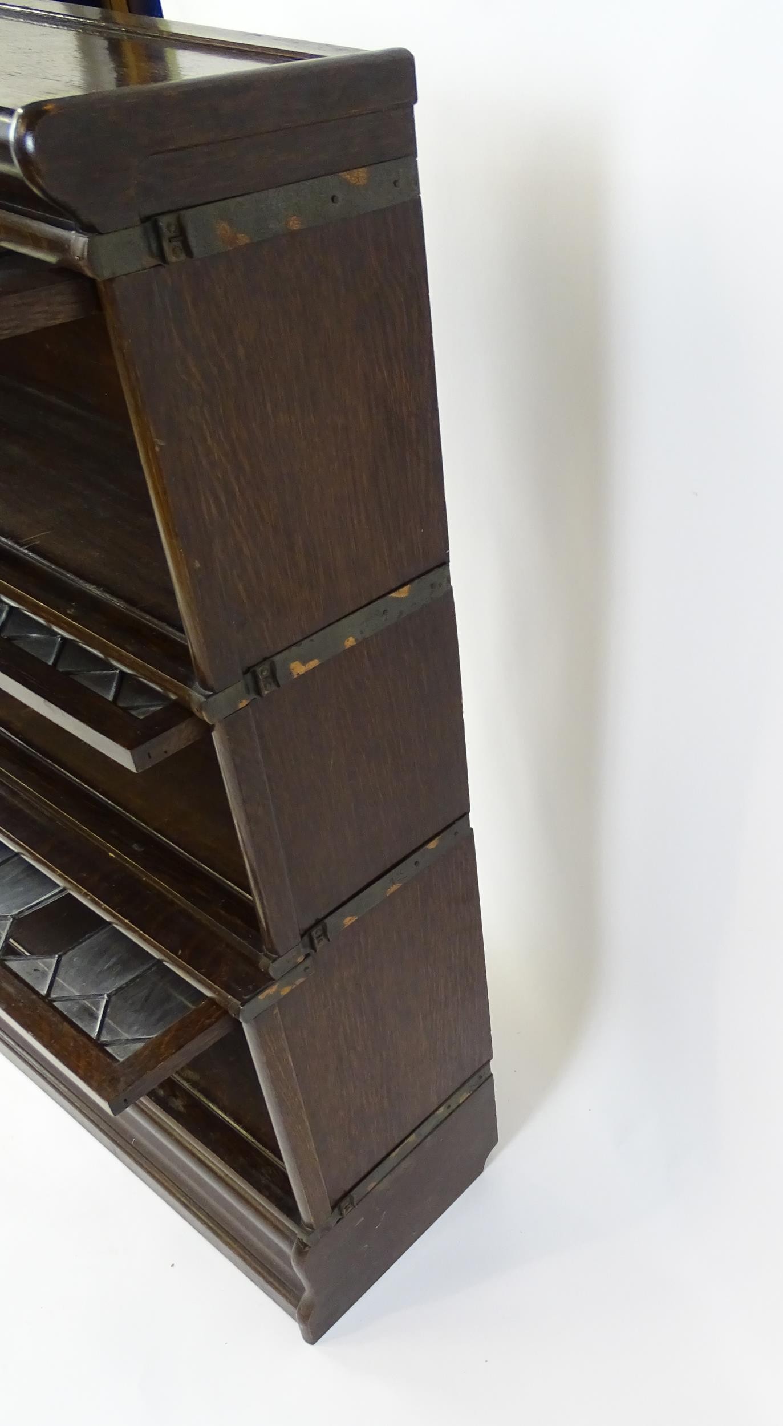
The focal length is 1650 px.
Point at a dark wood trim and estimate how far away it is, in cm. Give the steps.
Position in the image: (186, 124)
Edge pixels: (12, 170), (411, 64)
Size in pixels = √((411 − 12)² + (170 − 64)²) = 413 px
Real size ≈ 28.2 cm
Depth = focal length × real size / size in pixels = 1650 × 28.2 / 413 = 112.7 cm
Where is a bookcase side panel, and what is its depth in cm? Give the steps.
Position in the image: (287, 428)
Edge pixels: (266, 655), (300, 231)
Size in pixels = √((300 − 266)² + (655 − 231)²) = 425 px
Real size ≈ 33.3 cm
Depth = focal length × real size / size in pixels = 1650 × 33.3 / 425 = 129.3 cm
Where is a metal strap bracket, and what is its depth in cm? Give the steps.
Position in the image: (327, 645)
Edge pixels: (201, 716), (450, 576)
Size in pixels = √((450 − 201)² + (716 − 576)²) = 286 px
Real size ≈ 24.1 cm
Depth = focal length × real size / size in pixels = 1650 × 24.1 / 286 = 139.0 cm
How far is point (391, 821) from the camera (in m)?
1.562
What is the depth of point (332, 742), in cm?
144.8
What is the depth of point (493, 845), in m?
2.088
